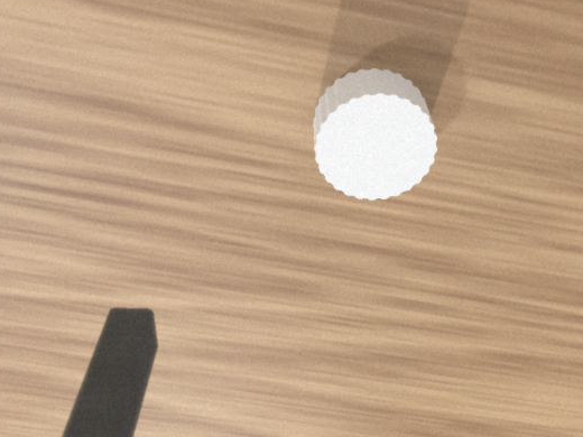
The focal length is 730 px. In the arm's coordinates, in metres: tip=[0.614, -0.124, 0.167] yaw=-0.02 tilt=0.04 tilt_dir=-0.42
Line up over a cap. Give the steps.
Cap: at (373, 135)
Where the gripper would land: (339, 71)
Error right in the image ≈ 0.009 m
Error up in the image ≈ -0.012 m
Image right, in the arm's axes = (cos(yaw), sin(yaw)) = (cos(-0.02), sin(-0.02)) = (1.000, -0.020)
Image up, in the arm's axes = (-sin(yaw), cos(yaw)) = (0.020, 1.000)
Move = error right × image right + error up × image up = 0.009 × (1.000, -0.020) + (-0.012) × (0.020, 1.000) = (0.009, -0.012) m
New position = tip + move = (0.614, -0.124) + (0.009, -0.012) = (0.623, -0.136) m
Distance to move = √(0.009² + (-0.012)²) = 0.015 m
Lined up before moving (within 0.02 m)? 0.015 < 0.02, so yes
